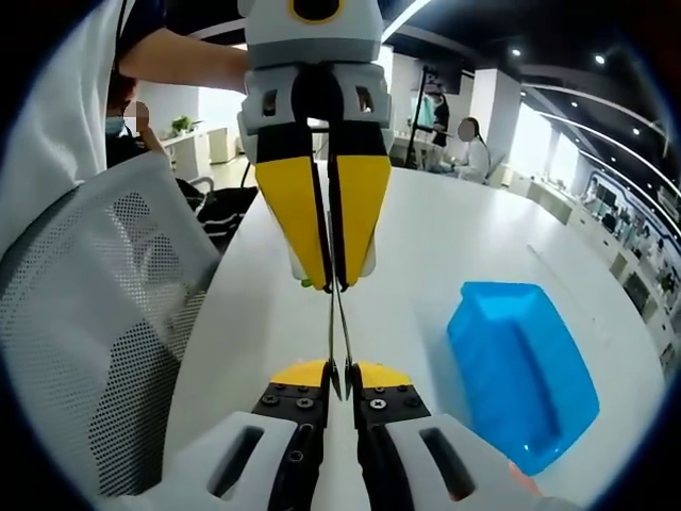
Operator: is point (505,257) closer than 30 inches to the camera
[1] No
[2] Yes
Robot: 2
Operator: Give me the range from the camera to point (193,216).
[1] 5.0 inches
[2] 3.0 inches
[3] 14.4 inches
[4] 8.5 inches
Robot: 4
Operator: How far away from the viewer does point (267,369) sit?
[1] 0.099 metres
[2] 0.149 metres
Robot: 2
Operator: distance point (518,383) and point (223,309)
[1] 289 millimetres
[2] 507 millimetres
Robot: 1
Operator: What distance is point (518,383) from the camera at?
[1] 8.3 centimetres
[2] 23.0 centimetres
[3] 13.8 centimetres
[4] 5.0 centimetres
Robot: 3
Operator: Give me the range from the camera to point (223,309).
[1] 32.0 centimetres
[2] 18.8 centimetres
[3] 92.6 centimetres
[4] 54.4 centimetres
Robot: 2
